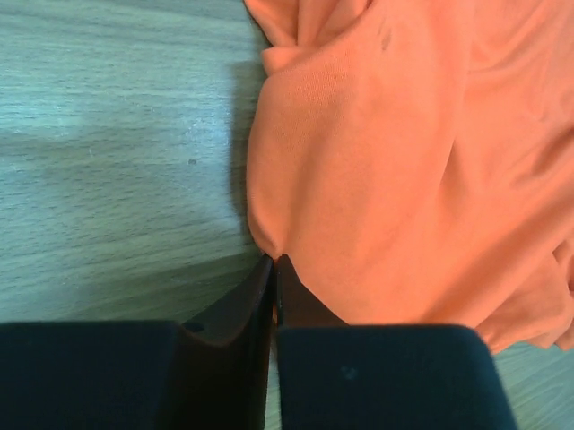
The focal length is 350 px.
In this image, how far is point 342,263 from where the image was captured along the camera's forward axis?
157 millimetres

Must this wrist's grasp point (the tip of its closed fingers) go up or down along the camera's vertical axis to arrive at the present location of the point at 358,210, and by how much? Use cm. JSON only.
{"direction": "up", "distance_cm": 2.0}

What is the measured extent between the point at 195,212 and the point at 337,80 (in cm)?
7.6

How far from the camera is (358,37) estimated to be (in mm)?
136

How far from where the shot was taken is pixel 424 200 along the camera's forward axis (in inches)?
6.86

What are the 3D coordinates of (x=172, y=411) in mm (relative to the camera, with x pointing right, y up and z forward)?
(-11, -19, 34)

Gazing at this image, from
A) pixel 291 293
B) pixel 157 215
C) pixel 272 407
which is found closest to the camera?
pixel 272 407

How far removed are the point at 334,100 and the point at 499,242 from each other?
147 mm

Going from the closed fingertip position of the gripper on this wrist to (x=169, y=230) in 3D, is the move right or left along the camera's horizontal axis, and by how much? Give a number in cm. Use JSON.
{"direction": "left", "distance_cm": 4.0}

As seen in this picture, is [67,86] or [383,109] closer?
[67,86]

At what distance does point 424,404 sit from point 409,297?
6.61 inches

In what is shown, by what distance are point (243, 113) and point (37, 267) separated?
0.091 m

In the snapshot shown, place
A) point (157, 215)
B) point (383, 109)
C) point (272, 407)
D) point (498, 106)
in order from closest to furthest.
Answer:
1. point (272, 407)
2. point (157, 215)
3. point (383, 109)
4. point (498, 106)

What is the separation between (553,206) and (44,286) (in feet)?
0.919

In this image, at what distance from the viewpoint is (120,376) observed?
1.21 inches

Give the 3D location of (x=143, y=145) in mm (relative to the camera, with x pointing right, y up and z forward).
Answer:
(-52, 27, 124)

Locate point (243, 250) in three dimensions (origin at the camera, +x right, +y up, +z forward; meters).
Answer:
(-0.019, -0.013, 0.148)

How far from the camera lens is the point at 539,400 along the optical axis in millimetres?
292

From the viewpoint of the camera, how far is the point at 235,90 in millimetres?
137

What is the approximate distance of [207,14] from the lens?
0.419 ft

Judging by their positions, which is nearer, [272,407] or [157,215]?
[272,407]

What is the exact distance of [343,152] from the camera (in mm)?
146

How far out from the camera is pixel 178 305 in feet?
0.456

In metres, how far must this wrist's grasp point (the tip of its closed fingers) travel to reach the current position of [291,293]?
0.051

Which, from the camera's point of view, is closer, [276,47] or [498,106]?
[276,47]

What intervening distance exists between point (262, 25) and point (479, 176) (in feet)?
0.457

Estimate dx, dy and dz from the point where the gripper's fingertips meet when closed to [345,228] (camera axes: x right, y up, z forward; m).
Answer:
(0.031, 0.012, 0.005)
